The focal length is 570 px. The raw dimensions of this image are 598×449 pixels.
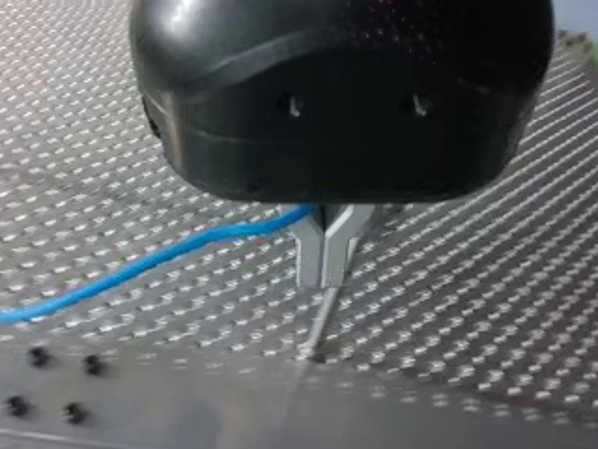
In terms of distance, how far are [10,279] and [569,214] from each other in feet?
1.518

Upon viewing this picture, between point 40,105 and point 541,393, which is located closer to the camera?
point 541,393

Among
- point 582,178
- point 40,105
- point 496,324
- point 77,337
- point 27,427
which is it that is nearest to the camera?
point 27,427

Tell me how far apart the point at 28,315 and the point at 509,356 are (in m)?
0.307

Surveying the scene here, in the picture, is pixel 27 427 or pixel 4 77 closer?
pixel 27 427

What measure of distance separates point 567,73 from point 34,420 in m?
0.746

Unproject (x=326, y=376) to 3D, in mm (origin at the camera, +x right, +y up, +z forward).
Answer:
(16, -93, 345)

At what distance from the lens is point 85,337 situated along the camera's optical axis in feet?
1.076

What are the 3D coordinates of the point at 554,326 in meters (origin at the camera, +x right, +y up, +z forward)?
(0.184, -0.074, 0.418)

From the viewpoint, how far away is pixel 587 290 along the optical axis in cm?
45.4

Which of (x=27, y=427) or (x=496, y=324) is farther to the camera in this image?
(x=496, y=324)

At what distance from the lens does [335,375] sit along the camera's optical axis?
34.7 cm

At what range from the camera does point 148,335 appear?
0.338m

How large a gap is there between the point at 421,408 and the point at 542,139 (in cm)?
39.2

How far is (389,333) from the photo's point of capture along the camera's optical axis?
1.247 ft

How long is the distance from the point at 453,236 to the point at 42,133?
1.135ft

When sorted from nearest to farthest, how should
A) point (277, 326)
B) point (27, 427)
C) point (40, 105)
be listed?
point (27, 427), point (277, 326), point (40, 105)

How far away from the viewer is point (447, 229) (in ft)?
1.558

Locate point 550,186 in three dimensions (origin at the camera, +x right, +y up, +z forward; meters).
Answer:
(0.239, 0.036, 0.556)

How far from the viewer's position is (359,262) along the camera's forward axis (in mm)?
423

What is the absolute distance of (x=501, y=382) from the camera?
1.214ft

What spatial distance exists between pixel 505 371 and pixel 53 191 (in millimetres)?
340

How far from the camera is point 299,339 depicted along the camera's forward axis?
360 mm
